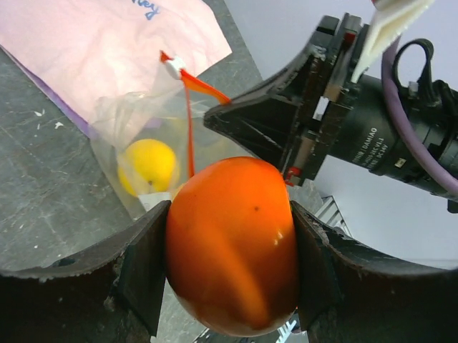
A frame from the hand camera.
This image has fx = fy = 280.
Can you tell how far the yellow lemon located at (147,167) is from the camera?
37.1 centimetres
the yellow lemon located at (147,167) broader than 6 centimetres
yes
